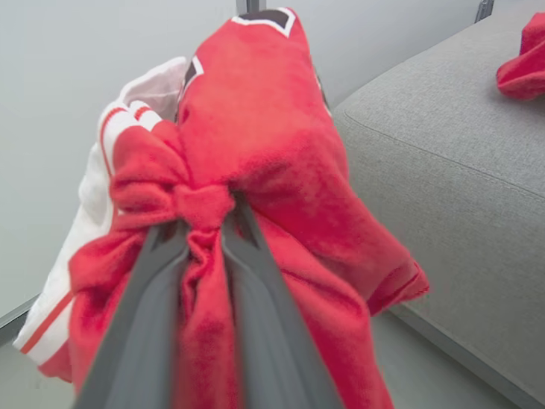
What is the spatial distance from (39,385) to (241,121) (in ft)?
2.18

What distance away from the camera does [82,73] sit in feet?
1.54

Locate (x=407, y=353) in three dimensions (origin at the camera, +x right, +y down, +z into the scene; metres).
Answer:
(0.203, 0.225, 0.612)

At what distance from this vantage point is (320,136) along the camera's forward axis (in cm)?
9.1

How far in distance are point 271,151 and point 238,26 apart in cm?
6.5

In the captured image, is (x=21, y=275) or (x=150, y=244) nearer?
(x=150, y=244)

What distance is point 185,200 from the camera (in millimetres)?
82

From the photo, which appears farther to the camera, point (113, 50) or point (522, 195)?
point (113, 50)

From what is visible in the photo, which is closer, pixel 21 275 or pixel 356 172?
pixel 356 172

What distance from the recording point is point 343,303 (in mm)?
88

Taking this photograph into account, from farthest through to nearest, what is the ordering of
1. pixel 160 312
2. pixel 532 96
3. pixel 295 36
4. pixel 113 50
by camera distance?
pixel 113 50, pixel 532 96, pixel 295 36, pixel 160 312

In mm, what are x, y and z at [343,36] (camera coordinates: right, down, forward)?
(170, -403, 867)

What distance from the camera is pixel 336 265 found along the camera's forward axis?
0.337 feet

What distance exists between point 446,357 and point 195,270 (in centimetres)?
63.2

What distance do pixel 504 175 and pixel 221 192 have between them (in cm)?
39.0

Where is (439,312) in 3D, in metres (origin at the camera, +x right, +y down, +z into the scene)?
(0.202, 0.130, 0.491)

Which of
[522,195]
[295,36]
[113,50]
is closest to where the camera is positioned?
[295,36]

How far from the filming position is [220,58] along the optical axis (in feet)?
0.36

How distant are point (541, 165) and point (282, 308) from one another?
41.2 centimetres

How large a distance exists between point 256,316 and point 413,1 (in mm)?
1183

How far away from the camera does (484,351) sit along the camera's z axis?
46.7cm

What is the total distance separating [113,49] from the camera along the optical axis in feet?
1.59

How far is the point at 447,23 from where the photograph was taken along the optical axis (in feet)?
4.04
